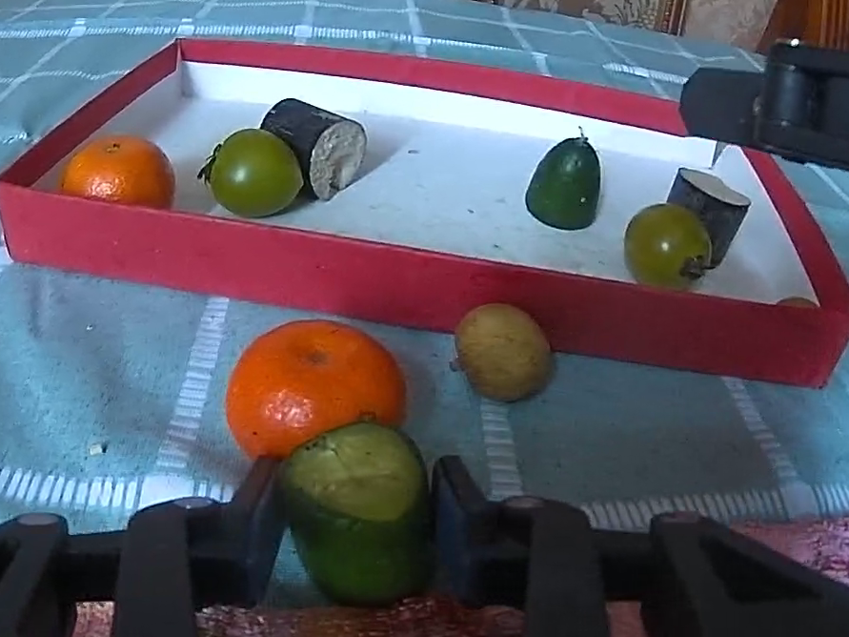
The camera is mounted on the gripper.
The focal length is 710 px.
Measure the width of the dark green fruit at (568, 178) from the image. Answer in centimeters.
2.9 centimeters
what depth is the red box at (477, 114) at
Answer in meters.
0.366 meters
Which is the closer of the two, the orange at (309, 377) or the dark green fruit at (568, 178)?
the orange
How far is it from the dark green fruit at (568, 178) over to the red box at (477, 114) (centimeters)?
10.1 centimeters
